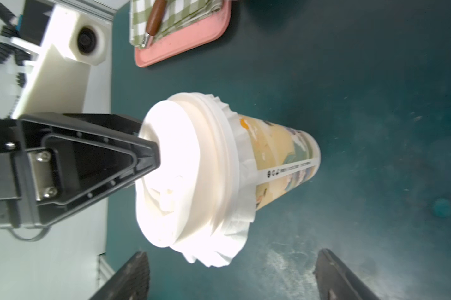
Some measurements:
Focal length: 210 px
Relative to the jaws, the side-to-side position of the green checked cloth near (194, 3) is 6 cm left.
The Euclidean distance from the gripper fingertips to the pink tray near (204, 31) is 37 cm.
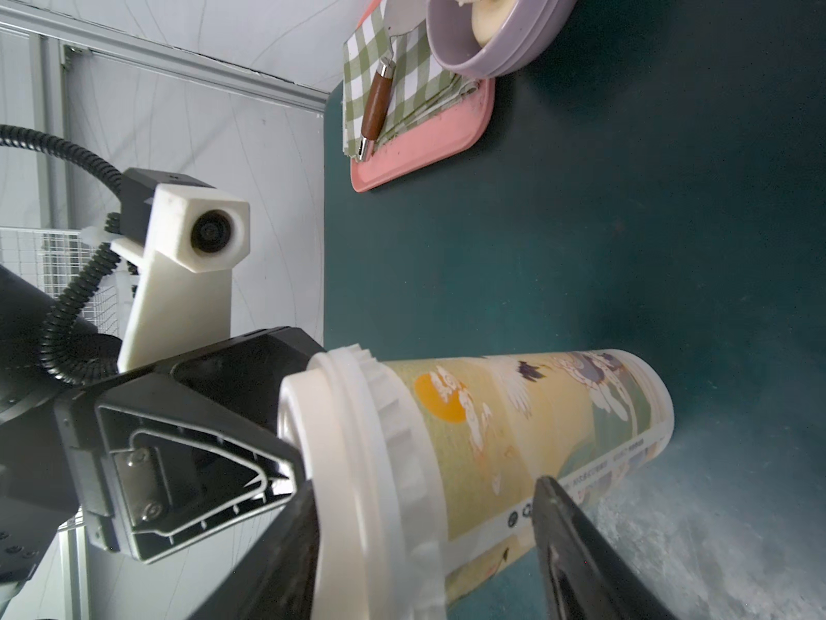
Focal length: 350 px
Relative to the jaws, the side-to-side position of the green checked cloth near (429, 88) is 1 cm right.
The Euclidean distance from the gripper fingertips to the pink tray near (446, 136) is 32 cm.
